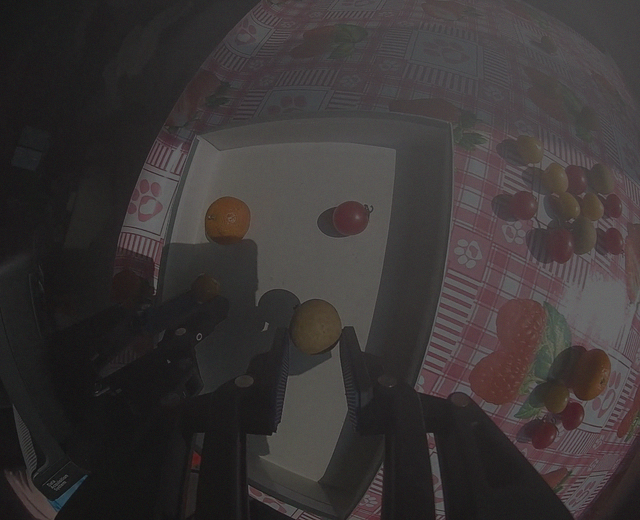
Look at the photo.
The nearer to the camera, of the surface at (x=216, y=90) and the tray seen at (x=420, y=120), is the tray seen at (x=420, y=120).
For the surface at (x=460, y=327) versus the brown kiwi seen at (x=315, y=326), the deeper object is the surface at (x=460, y=327).
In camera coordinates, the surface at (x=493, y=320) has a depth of 0.127 m.
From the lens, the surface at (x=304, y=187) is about 0.178 m away.
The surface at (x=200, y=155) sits 0.196 m from the camera.
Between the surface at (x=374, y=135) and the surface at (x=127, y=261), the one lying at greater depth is the surface at (x=127, y=261).
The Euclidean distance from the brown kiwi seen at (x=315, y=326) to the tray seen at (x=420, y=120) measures 0.133 m.
